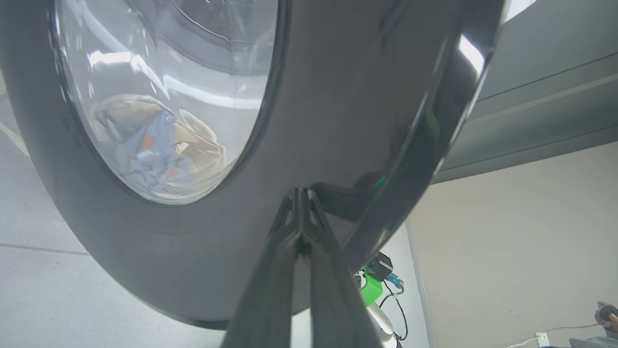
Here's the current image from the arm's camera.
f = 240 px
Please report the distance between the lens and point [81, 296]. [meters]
Approximately 0.457 m.
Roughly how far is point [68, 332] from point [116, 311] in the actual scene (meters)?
I'd say 0.087 m.
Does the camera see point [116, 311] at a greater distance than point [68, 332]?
yep
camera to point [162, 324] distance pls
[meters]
It's roughly 0.571 m from the lens.
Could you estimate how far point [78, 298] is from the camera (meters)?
0.451 m or so.
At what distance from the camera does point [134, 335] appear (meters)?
The depth is 0.514 m.
